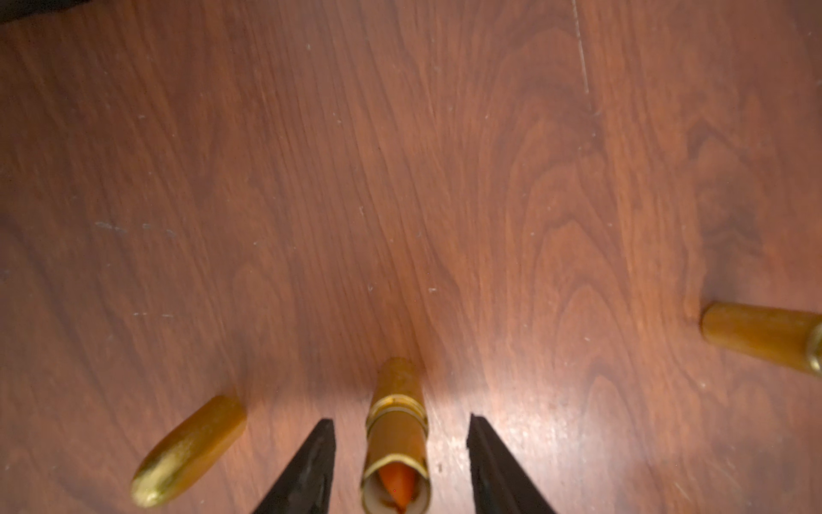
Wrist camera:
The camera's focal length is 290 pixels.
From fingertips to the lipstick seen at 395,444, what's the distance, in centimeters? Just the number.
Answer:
2.5
